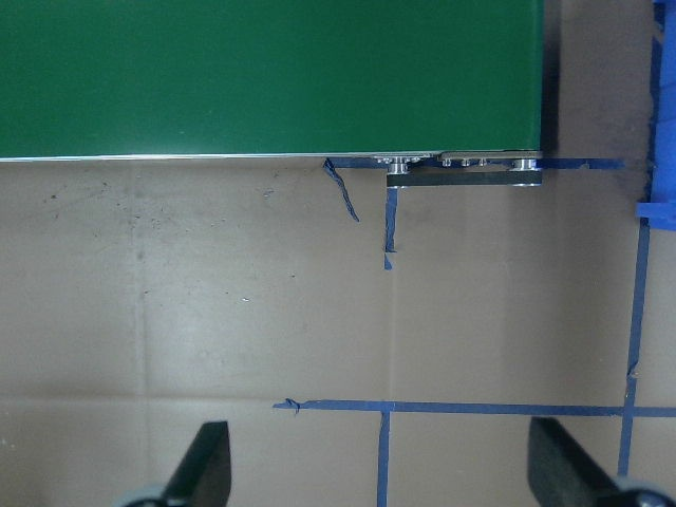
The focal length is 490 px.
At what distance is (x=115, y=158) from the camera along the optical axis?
0.405 metres

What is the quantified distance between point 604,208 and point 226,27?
1.224 feet

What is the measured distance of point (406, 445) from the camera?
49.5 cm

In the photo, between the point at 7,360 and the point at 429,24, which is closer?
the point at 429,24

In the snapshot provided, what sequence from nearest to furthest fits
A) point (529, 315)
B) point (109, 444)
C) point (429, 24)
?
point (429, 24) < point (529, 315) < point (109, 444)

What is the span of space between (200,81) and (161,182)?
121 mm

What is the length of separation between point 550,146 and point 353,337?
0.260 metres

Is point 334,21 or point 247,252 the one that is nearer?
point 334,21

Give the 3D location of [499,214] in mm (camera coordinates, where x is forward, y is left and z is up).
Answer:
(466, -151, 37)

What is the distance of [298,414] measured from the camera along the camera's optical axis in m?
0.496

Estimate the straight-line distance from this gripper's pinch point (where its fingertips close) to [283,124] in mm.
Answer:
292

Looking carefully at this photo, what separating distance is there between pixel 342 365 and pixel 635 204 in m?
0.318

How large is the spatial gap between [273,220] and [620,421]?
15.60 inches

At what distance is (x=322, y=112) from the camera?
39.4 cm

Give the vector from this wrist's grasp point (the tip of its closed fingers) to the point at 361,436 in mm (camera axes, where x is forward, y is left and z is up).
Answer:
(336, -10, -127)

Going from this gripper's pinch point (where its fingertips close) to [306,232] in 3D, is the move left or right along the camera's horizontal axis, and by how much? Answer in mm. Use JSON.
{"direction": "left", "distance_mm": 44}

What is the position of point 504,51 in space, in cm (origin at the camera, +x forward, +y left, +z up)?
(38.4, -12.8, 15.8)

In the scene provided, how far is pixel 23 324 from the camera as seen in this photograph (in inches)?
19.57

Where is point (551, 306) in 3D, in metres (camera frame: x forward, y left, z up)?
(0.474, -0.204, -0.051)

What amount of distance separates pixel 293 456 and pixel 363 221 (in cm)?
25.1

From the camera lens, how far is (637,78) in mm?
447

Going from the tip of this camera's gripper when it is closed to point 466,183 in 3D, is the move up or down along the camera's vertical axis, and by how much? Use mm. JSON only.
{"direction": "up", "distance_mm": 115}

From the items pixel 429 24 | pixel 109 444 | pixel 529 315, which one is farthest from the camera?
pixel 109 444

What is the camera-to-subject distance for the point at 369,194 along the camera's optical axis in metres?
0.469

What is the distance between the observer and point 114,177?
476mm

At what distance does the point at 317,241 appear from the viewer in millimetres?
476

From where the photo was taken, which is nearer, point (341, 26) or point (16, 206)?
point (341, 26)
